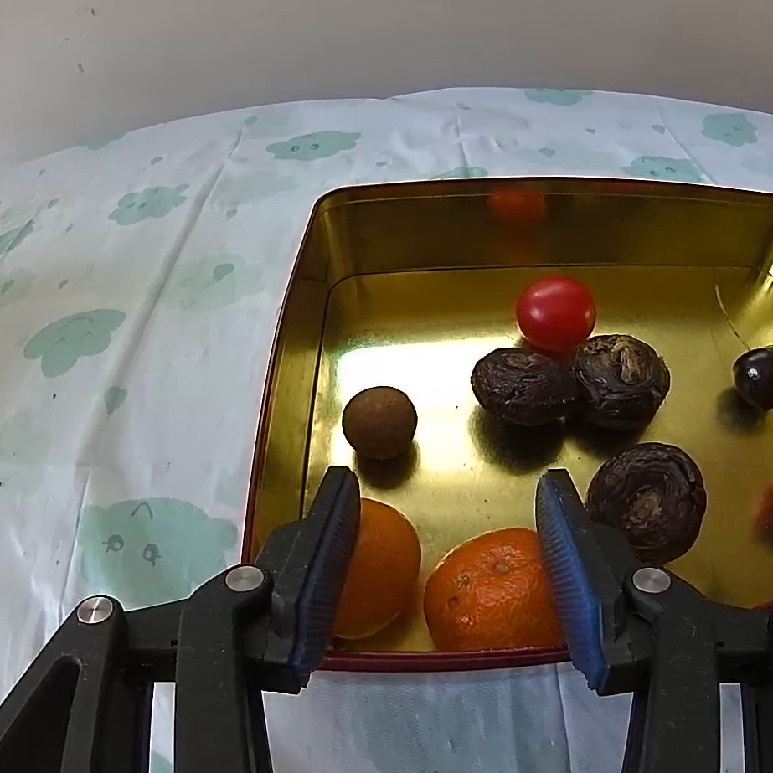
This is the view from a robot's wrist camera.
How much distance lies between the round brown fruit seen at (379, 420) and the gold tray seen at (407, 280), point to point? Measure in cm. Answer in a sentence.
The round brown fruit seen at (379, 420) and the gold tray seen at (407, 280) are 8.9 cm apart.
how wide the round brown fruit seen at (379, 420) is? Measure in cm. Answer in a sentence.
The span of the round brown fruit seen at (379, 420) from edge to edge is 2.5 cm.
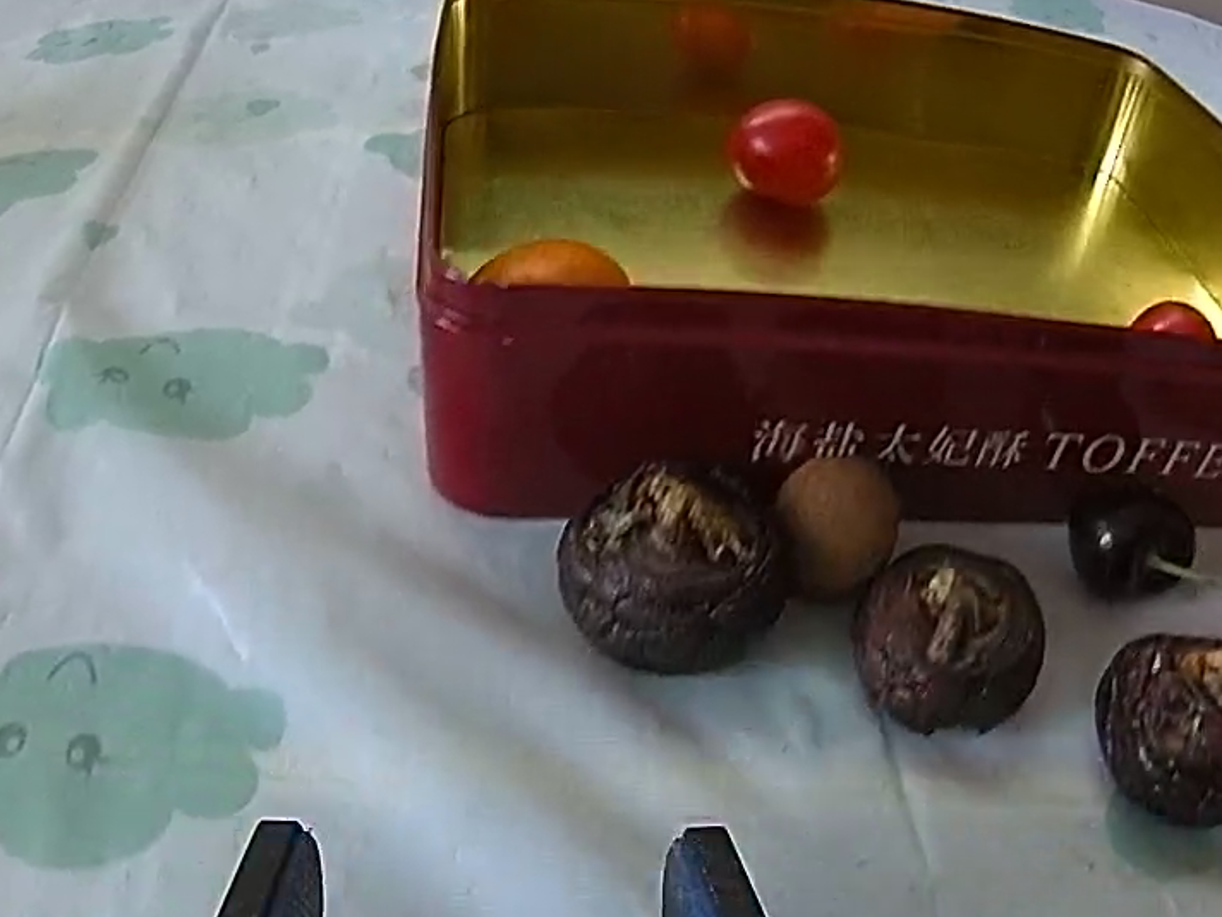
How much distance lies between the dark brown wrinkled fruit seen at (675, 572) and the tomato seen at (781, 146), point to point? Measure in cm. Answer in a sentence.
The dark brown wrinkled fruit seen at (675, 572) and the tomato seen at (781, 146) are 16.3 cm apart.
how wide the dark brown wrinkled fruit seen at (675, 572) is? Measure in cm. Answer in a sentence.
The span of the dark brown wrinkled fruit seen at (675, 572) from edge to edge is 3.7 cm.
